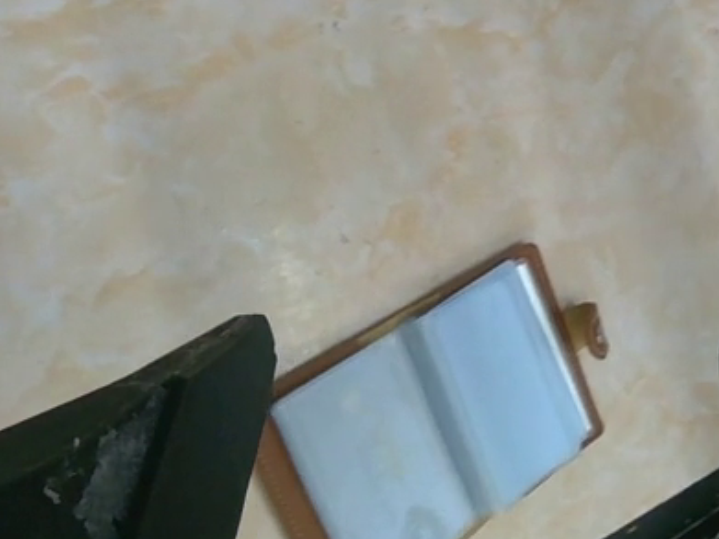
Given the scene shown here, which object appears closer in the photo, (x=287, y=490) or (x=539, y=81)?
(x=287, y=490)

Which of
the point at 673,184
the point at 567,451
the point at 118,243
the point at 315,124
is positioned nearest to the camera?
the point at 118,243

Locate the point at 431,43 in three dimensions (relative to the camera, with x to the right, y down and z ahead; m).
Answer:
(0.033, -0.102, 0.355)

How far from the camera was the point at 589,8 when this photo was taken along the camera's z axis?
39.9 cm

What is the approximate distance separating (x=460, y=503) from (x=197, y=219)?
162 millimetres

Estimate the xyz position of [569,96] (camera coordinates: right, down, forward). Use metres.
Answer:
(0.106, -0.088, 0.390)

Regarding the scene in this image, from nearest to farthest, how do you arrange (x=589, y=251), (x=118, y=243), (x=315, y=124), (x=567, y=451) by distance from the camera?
(x=118, y=243) → (x=315, y=124) → (x=567, y=451) → (x=589, y=251)

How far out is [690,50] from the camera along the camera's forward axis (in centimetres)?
43.3

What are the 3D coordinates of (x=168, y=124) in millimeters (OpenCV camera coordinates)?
(-68, -53, 303)

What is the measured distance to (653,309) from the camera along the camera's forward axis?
0.41 m

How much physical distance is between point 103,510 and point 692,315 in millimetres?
396

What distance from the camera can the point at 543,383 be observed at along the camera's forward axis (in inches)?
14.28

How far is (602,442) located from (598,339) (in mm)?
58

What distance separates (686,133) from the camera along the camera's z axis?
429 millimetres

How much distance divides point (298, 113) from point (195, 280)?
7.8 cm

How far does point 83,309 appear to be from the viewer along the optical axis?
11.39 inches

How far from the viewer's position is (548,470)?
0.36 meters

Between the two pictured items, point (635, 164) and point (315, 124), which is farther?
point (635, 164)

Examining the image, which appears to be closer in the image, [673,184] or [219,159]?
[219,159]

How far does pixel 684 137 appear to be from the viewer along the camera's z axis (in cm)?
42.8

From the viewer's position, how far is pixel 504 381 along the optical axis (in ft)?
1.16

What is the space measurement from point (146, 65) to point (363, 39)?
9.1 cm

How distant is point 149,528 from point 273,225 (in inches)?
8.68
